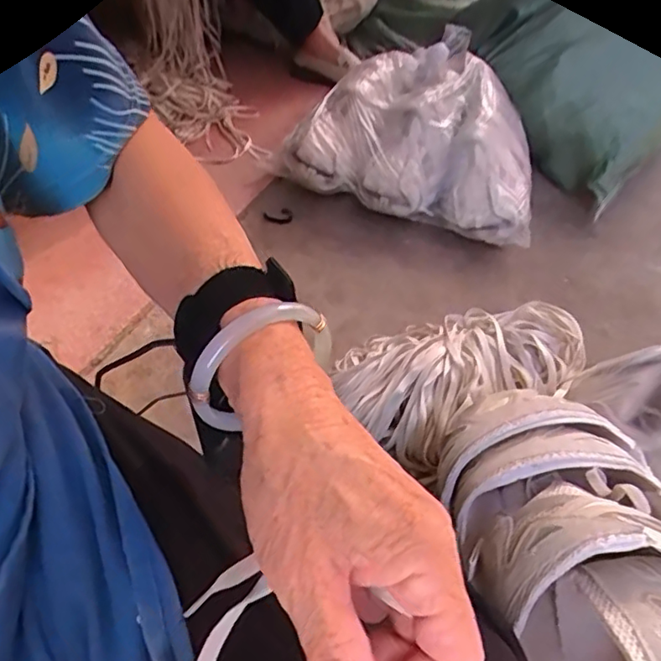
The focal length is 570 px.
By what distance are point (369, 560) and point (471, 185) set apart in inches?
38.93

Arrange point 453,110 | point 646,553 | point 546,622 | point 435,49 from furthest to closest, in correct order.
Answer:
point 435,49 → point 453,110 → point 546,622 → point 646,553

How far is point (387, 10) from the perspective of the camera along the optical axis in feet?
6.023

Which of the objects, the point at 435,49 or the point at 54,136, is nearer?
the point at 54,136

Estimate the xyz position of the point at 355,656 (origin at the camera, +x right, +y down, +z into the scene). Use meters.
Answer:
(0.008, 0.106, 0.186)

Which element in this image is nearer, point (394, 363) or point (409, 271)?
point (394, 363)

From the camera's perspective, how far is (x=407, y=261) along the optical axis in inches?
41.98

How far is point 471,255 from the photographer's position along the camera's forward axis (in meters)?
1.077

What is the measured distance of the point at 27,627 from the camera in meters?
0.286

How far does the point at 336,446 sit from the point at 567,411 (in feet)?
1.036

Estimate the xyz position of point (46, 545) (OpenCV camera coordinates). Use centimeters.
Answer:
(-14.4, 10.9, 29.0)

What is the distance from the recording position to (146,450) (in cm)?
33.7

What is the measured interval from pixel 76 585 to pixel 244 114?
1280mm

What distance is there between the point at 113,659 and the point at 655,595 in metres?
0.308

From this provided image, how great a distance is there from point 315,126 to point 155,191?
2.974 ft

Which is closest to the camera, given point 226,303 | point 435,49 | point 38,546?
point 226,303

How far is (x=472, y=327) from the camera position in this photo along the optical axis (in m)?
0.658

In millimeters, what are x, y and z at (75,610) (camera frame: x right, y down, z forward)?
(-125, 137, 281)

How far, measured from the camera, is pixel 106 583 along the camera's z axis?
0.284 metres

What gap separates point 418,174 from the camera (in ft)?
3.692

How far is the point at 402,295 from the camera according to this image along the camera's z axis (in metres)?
1.015

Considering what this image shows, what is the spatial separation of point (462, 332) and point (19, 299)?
1.570 feet

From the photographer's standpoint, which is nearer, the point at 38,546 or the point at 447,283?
the point at 38,546
